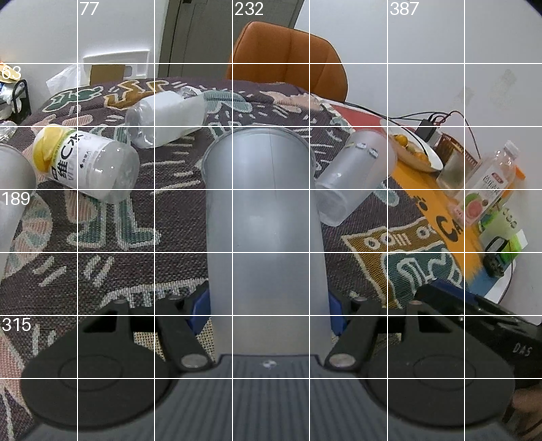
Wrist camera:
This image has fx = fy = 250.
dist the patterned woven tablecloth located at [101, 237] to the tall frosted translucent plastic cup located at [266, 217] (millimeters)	175
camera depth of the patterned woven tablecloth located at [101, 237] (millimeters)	200
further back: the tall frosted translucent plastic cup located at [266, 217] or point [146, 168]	point [146, 168]
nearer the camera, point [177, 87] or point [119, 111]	point [119, 111]
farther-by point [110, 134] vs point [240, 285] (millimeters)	175
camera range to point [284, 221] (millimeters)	123
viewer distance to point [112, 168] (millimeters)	199
